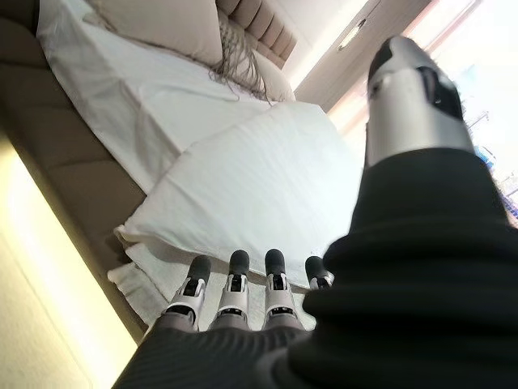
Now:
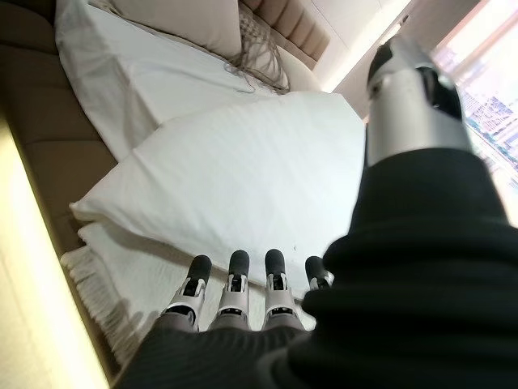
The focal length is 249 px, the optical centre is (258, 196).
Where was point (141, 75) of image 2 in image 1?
[149, 98]
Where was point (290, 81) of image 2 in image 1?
[266, 84]
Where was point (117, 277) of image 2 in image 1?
[166, 288]
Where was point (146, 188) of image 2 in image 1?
[188, 211]
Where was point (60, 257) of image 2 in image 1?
[104, 274]
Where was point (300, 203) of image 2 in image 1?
[307, 212]
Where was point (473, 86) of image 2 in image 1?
hidden
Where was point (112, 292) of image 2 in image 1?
[160, 300]
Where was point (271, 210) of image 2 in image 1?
[289, 222]
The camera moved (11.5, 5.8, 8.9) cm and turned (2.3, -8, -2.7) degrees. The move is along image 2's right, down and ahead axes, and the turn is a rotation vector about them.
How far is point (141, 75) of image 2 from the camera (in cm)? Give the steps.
Match in image 1: (149, 98)
Lens distortion: small
Without the rotation = (149, 98) rotated by (-2.3, 8, 2.7) degrees = (194, 110)
Shift in x = 194 - 141 = 53 px
Pixels from centre = 194 - 258 = -64 px
Depth = (focal length × move right - pixels from centre × move ahead) / shift = (249 × 11.5 - (-64) × 8.9) / 53 = (2863.5 - (-569.6)) / 53 = 3433.1 / 53 = 64.8 cm
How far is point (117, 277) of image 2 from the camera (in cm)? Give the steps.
Match in image 1: (166, 288)
Lens distortion: small
Without the rotation = (166, 288) rotated by (-2.3, 8, 2.7) degrees = (198, 292)
Shift in x = 198 - 117 = 81 px
Pixels from centre = 198 - 258 = -60 px
Depth = (focal length × move right - pixels from centre × move ahead) / shift = (249 × 11.5 - (-60) × 8.9) / 81 = (2863.5 - (-534)) / 81 = 3397.5 / 81 = 41.9 cm
